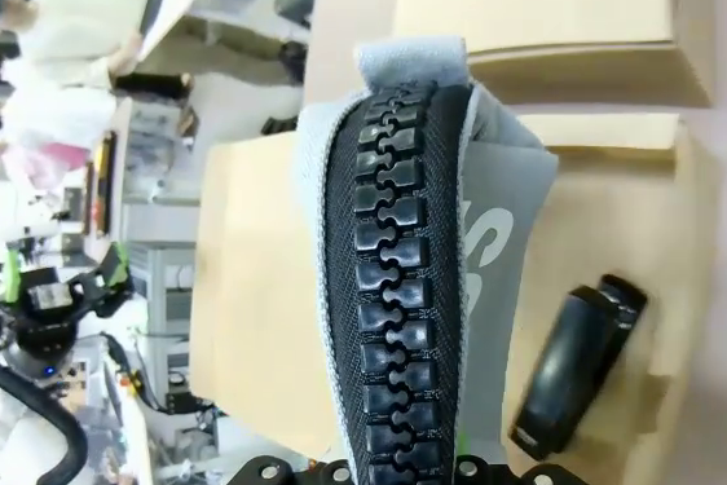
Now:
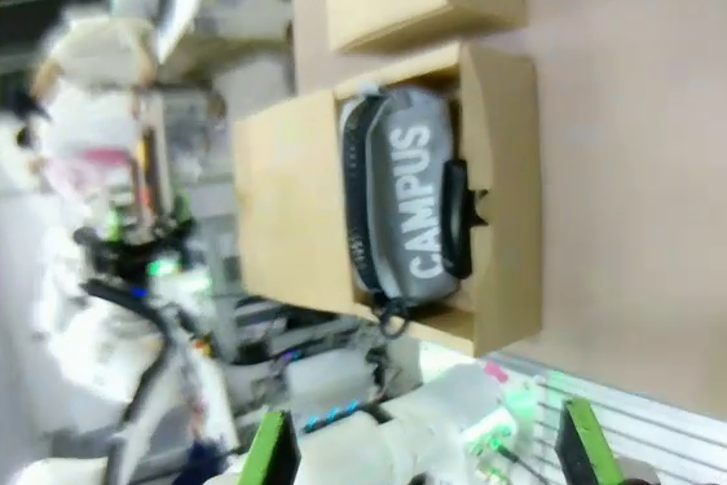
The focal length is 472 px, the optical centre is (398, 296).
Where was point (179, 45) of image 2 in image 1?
[161, 44]
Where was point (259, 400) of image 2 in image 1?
[181, 453]
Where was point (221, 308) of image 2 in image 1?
[155, 348]
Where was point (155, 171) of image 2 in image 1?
[111, 183]
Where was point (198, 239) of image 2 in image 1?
[141, 267]
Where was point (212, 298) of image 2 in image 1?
[147, 336]
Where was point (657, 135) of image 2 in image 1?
out of view
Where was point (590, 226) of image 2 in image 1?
out of view
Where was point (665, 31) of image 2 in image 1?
out of view
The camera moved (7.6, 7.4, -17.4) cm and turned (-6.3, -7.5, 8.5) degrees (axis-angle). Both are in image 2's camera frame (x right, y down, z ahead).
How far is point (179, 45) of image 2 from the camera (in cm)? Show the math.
In image 1: (161, 44)
Lens distortion: too large to triangulate
Estimated depth ≈ 141.0 cm
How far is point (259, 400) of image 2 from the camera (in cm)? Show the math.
In image 1: (181, 453)
Lens distortion: too large to triangulate
Estimated depth ≈ 213.8 cm
